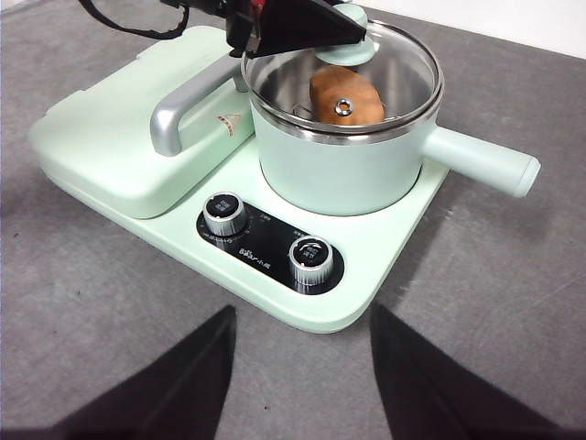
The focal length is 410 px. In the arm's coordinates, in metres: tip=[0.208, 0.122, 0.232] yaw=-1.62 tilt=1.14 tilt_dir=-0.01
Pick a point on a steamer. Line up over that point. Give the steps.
Steamer: at (338, 170)
Spot straight below the gripper: below the image
Offset right in the image ~ 0.020 m
Offset up in the image ~ 0.178 m
Image right, in the arm's axes = (cos(yaw), sin(yaw)) = (cos(-1.62), sin(-1.62)) = (-0.049, -0.999)
Image up, in the arm's axes = (-sin(yaw), cos(yaw)) = (0.999, -0.049)
Move = offset right * image right + offset up * image up = 0.020 * (-0.049, -0.999) + 0.178 * (0.999, -0.049) = (0.177, -0.029) m
Target = tip + move = (0.208, 0.122) + (0.177, -0.029) = (0.385, 0.093) m
Distance to move = sqrt(0.177**2 + (-0.029)**2) = 0.179 m
Lined up before moving (within 0.02 m)? 0.179 >= 0.02, so no
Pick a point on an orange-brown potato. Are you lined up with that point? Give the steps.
Orange-brown potato: at (346, 93)
Spot straight below the gripper: below the image
Offset right in the image ~ 0.030 m
Offset up in the image ~ 0.233 m
Image right, in the arm's axes = (cos(yaw), sin(yaw)) = (cos(-1.62), sin(-1.62)) = (-0.049, -0.999)
Image up, in the arm's axes = (-sin(yaw), cos(yaw)) = (0.999, -0.049)
Move = offset right * image right + offset up * image up = 0.030 * (-0.049, -0.999) + 0.233 * (0.999, -0.049) = (0.231, -0.041) m
Target = tip + move = (0.208, 0.122) + (0.231, -0.041) = (0.439, 0.081) m
Distance to move = sqrt(0.231**2 + (-0.041)**2) = 0.235 m
Lined up (within 0.02 m)? 0.235 >= 0.02, so no
